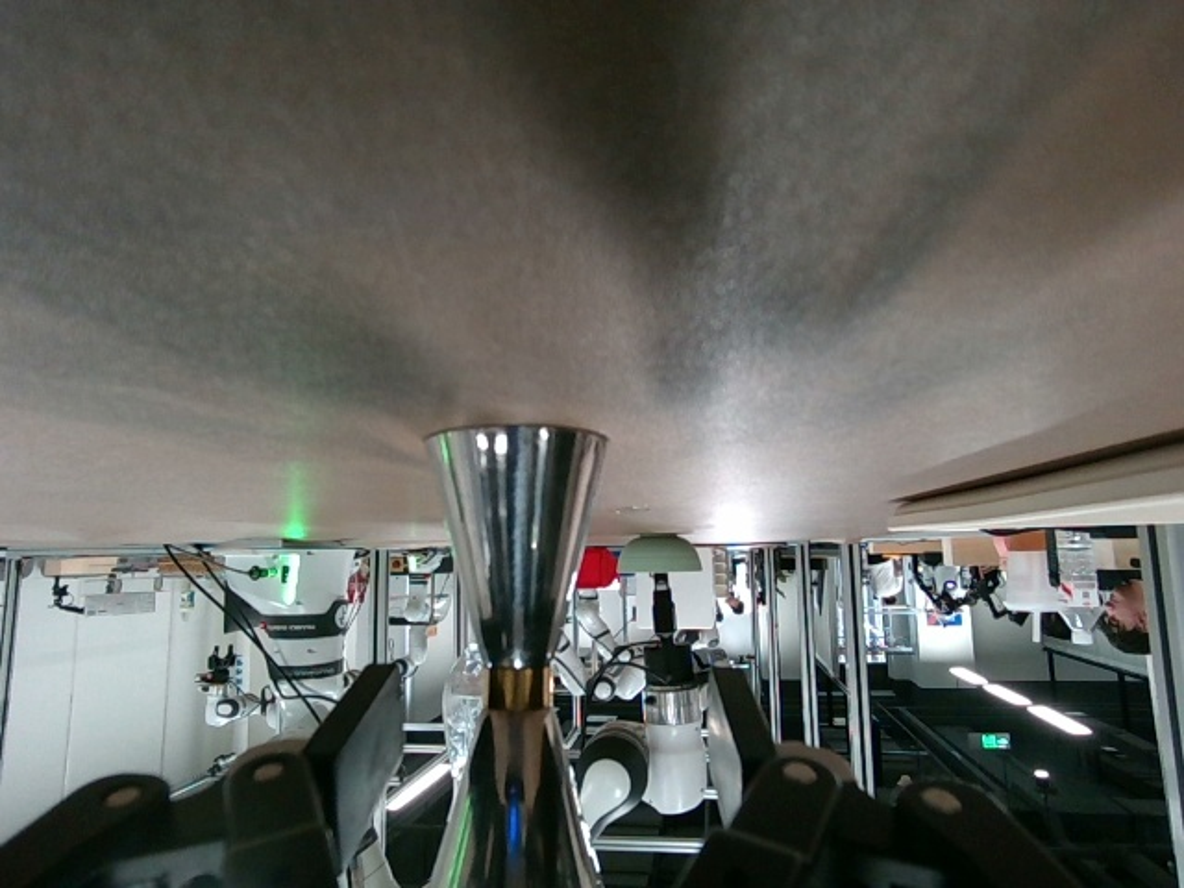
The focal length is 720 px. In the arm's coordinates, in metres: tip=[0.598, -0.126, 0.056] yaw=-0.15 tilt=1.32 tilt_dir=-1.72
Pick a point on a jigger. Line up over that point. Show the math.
Jigger: at (513, 537)
Spot straight below the gripper: (546, 494)
Error right in the picture ≈ -0.004 m
Error up in the picture ≈ 0.028 m (measured parallel to the ground, though from here the point appears below the landing spot)
Picture right, in the arm's axes = (cos(yaw), sin(yaw)) = (cos(-0.15), sin(-0.15)) = (0.989, -0.149)
Picture up, in the arm's axes = (-sin(yaw), cos(yaw)) = (0.149, 0.989)
Move = error right × picture right + error up × picture up = -0.004 × (0.989, -0.149) + 0.028 × (0.149, 0.989) = (0.000, 0.028) m
Goal = tip + move = (0.598, -0.126) + (0.000, 0.028) = (0.598, -0.098) m
Distance to move = √(0.000² + 0.028²) = 0.028 m
Already lined up (within 0.02 m)? 0.028 ≥ 0.02, so no
